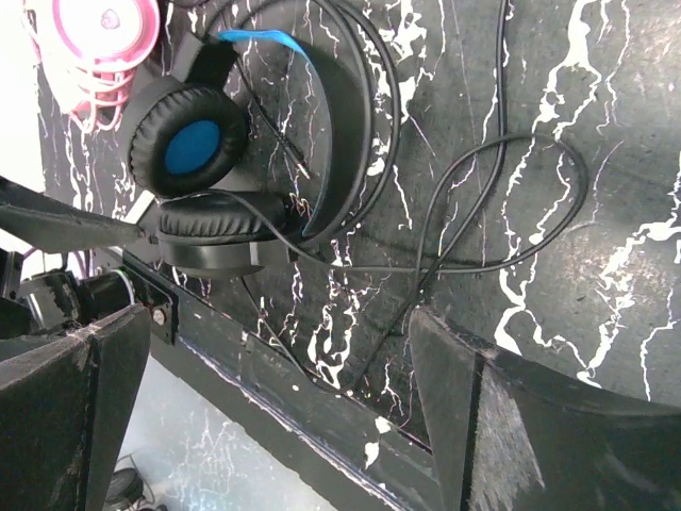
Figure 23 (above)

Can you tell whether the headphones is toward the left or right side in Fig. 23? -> left
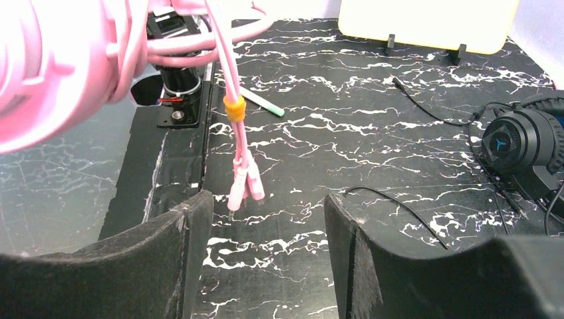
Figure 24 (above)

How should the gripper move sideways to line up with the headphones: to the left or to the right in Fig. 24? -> right
